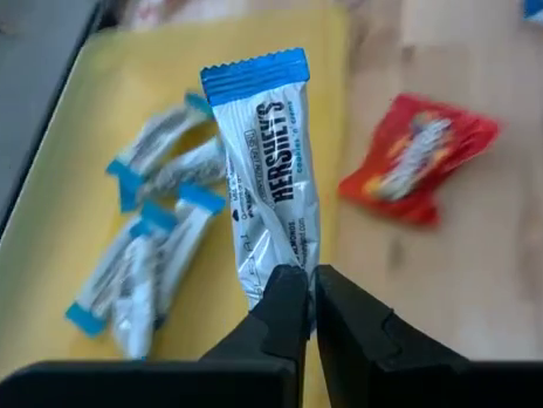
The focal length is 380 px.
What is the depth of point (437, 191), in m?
0.22
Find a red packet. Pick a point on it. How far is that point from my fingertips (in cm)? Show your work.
Where the fingertips would meet: at (311, 281), depth ≈ 11.0 cm
Red packet: at (432, 135), depth ≈ 22.2 cm
Ahead = object depth − fingertip depth = 22.2 − 11.0 = 11.2 cm
Right of the fingertips ≈ 8.2 cm
Down from the fingertips ≈ -6.6 cm
Distance = √(ahead² + right² + down²) = √(11.2² + 8.2² + (-6.6)²) = 15.4 cm
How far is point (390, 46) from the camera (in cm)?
27.4
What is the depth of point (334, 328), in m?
0.08
